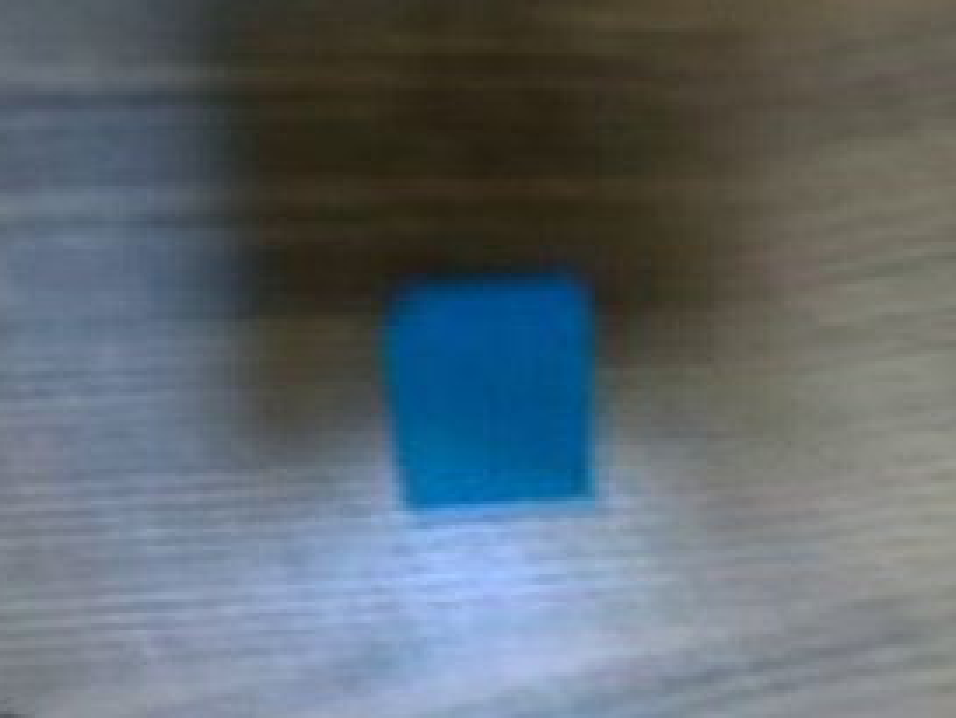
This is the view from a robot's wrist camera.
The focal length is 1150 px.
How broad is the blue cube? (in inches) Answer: 1.0 inches
